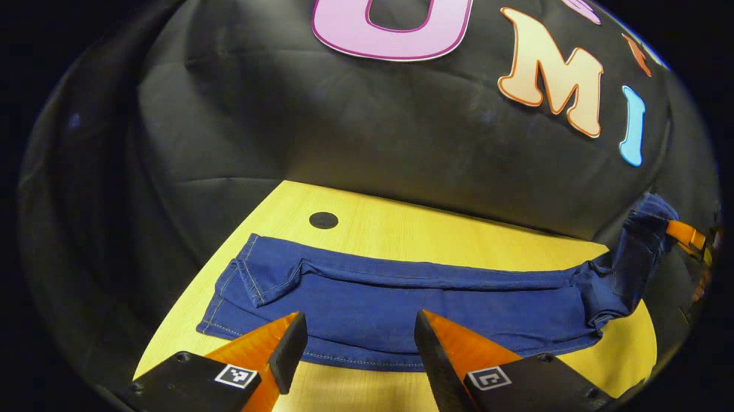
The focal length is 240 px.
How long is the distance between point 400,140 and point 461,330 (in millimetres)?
413

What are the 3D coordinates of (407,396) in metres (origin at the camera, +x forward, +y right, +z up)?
(0.188, 0.048, -0.249)

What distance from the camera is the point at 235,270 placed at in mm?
289

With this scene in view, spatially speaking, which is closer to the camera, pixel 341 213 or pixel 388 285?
pixel 388 285

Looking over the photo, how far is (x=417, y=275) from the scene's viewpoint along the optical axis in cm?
34.4

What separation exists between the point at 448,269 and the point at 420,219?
0.17m

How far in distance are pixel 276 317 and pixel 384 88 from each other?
451 mm

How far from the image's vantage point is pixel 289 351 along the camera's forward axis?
98 mm

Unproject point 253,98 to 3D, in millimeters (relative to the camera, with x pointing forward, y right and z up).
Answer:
(426, -243, 269)

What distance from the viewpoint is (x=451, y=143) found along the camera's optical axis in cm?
43.5

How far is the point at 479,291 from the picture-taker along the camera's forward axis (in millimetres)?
335

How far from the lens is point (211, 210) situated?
1.818 ft

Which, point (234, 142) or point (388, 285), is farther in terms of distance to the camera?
point (234, 142)

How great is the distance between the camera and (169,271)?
0.48 meters

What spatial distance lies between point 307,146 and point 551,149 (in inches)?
21.18

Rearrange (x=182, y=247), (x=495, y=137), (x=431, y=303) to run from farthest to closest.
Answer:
(x=182, y=247) → (x=495, y=137) → (x=431, y=303)

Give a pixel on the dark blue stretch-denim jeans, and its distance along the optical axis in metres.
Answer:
(396, 306), 0.300 metres

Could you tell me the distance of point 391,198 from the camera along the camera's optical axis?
1.820 feet
